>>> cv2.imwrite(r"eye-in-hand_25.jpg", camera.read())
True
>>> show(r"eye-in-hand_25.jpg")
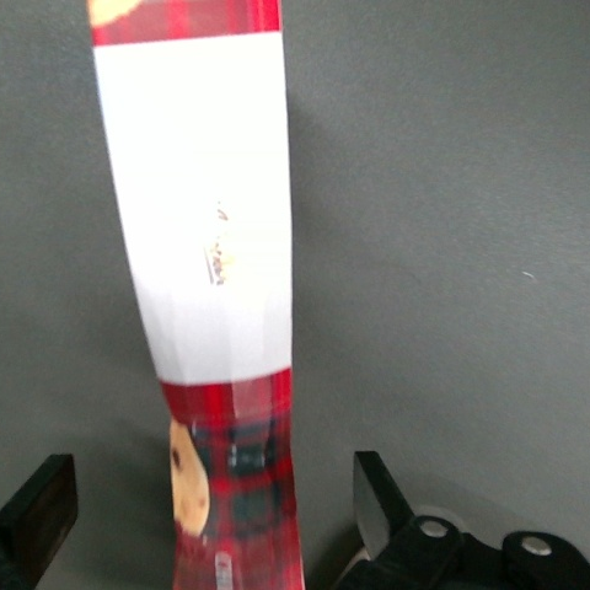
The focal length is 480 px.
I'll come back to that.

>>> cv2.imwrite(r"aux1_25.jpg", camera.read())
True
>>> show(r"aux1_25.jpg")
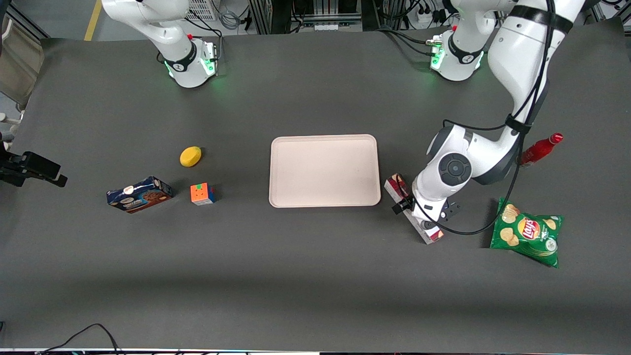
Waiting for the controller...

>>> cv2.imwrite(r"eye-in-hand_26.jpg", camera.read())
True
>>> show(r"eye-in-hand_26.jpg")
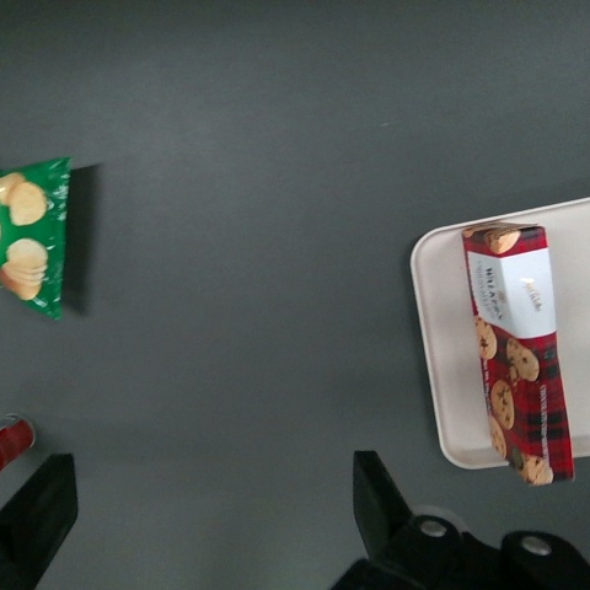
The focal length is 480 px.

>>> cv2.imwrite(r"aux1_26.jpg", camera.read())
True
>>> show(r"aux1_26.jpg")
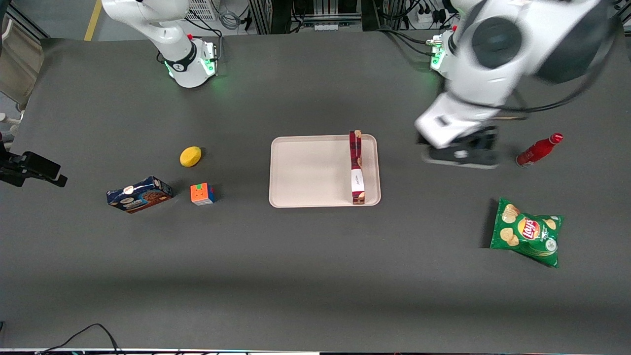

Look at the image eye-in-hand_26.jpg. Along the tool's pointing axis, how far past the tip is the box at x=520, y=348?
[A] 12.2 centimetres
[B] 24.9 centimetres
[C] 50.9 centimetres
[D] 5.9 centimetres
[B]
